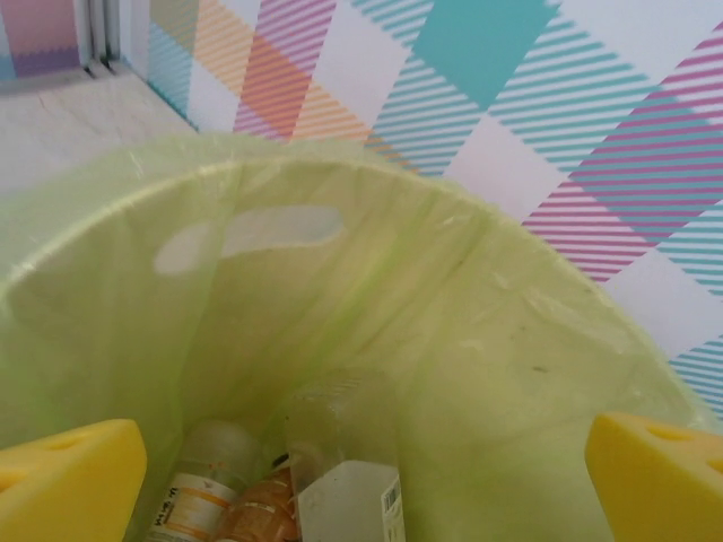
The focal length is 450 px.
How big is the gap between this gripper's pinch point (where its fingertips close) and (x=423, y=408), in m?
0.222

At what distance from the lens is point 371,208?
0.210 meters

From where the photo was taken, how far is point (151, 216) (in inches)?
5.79

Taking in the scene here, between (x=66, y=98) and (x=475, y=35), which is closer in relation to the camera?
(x=475, y=35)

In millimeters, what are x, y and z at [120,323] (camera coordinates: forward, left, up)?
(172, 92, -20)

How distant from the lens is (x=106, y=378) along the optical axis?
0.613 ft

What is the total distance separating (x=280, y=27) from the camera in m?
0.460

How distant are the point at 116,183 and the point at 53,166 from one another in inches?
17.43

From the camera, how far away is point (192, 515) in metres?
0.297

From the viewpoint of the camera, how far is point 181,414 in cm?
30.3

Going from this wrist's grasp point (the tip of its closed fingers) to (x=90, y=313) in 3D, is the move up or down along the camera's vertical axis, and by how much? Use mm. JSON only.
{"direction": "up", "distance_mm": 21}

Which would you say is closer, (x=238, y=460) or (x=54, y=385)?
(x=54, y=385)

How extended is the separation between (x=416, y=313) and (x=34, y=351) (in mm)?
187

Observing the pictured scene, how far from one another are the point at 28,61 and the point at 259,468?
623mm

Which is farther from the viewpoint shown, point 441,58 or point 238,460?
point 441,58

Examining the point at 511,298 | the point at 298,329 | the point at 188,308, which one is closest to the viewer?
the point at 188,308

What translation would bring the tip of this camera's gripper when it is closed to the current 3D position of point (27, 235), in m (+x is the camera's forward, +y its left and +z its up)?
(0.024, 0.089, 0.045)

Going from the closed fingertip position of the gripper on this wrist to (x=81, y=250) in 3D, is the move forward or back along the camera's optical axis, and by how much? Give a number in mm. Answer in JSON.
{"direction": "forward", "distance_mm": 35}

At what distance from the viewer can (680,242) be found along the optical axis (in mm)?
339

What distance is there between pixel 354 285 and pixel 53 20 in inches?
24.35

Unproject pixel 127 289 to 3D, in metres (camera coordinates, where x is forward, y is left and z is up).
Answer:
(0.162, 0.084, -0.006)

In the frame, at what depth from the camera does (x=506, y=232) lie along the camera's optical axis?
21.2 centimetres

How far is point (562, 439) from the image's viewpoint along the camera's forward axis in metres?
0.230

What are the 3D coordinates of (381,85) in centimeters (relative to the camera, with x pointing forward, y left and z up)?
(42.4, -2.4, 18.0)

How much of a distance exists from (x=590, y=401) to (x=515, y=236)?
9.0cm

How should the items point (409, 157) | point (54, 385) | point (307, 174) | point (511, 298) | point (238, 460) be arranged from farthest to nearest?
point (409, 157)
point (238, 460)
point (511, 298)
point (307, 174)
point (54, 385)

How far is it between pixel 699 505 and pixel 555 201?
13.87 inches
